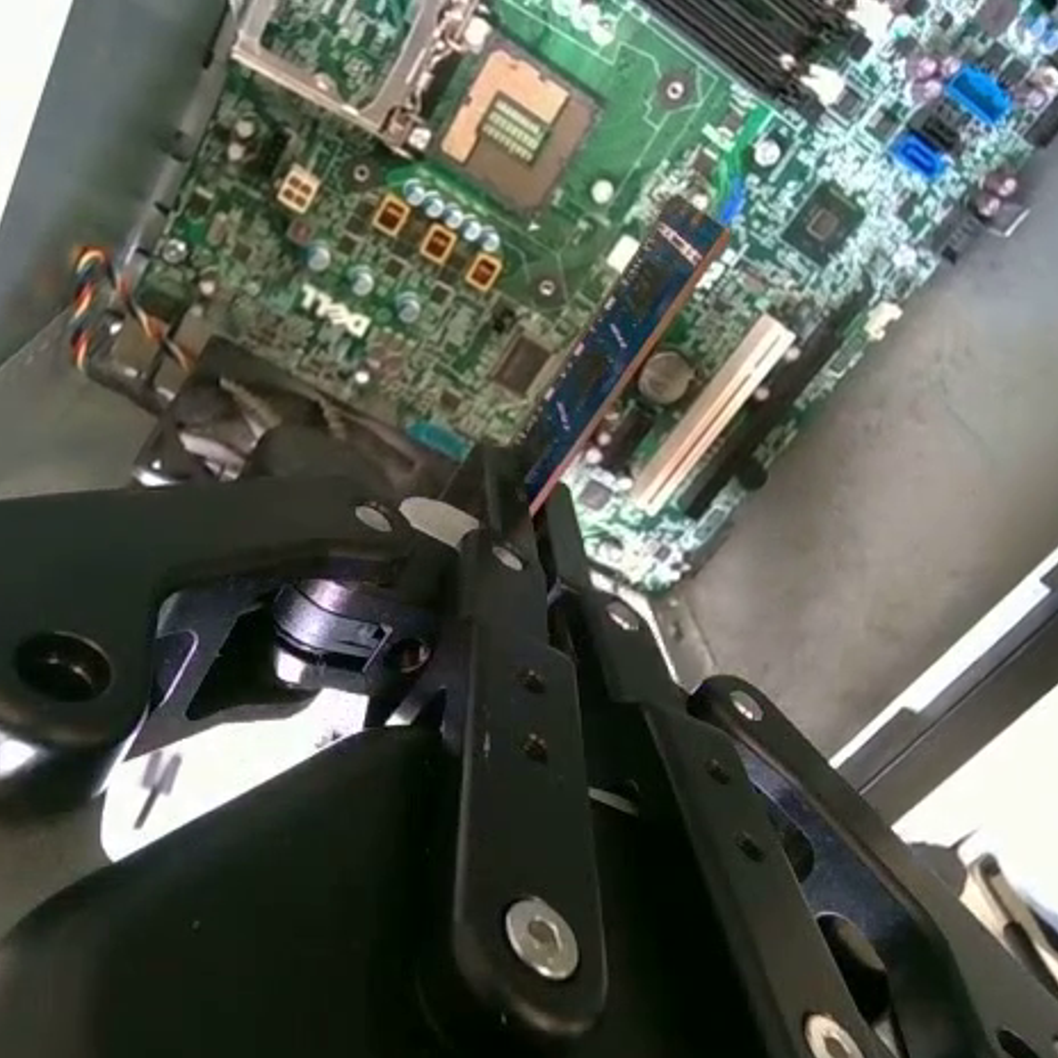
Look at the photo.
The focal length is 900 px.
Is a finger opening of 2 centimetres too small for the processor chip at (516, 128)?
yes
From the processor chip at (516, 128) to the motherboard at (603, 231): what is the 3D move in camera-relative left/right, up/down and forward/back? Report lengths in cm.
right 3.1, down 2.7, forward 2.0
